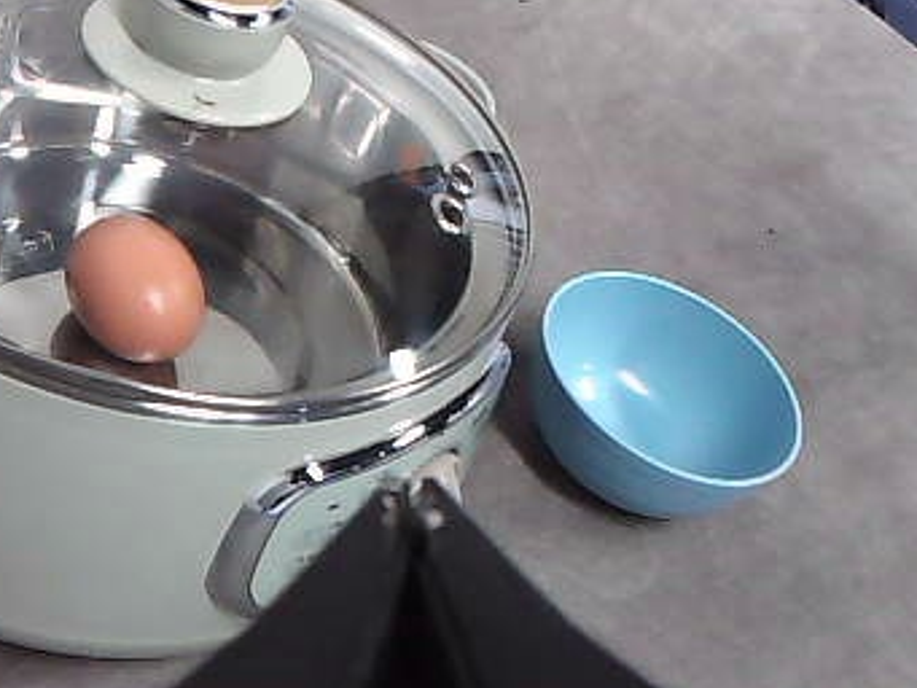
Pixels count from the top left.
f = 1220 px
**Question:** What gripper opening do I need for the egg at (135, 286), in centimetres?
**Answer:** Around 4.4 centimetres, I'd say.

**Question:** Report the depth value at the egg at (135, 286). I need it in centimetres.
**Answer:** Somewhere near 41.3 centimetres.

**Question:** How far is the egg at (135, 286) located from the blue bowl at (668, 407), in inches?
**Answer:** I'd say 10.0 inches.

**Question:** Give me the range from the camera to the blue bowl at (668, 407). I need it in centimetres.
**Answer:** About 54.8 centimetres.

